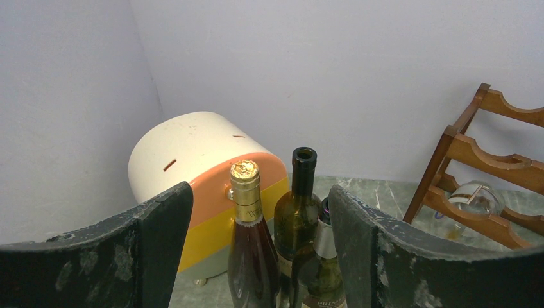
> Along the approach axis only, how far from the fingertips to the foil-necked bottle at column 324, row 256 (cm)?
2.4 cm
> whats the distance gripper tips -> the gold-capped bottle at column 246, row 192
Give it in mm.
119 mm
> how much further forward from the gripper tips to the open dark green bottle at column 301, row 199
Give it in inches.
3.9 in
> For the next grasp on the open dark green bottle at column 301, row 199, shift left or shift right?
right
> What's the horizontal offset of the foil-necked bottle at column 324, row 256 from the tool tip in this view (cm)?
right 6.4 cm
